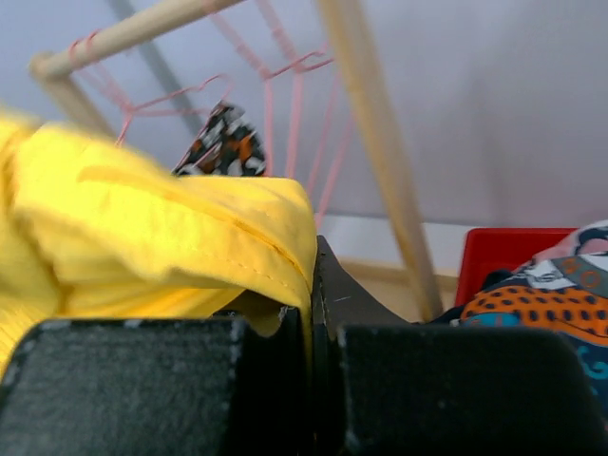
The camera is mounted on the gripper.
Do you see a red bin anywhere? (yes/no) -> Yes
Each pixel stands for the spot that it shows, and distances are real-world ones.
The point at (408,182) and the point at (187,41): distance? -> About 614 millimetres, straight-line.
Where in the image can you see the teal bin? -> I don't see a teal bin.
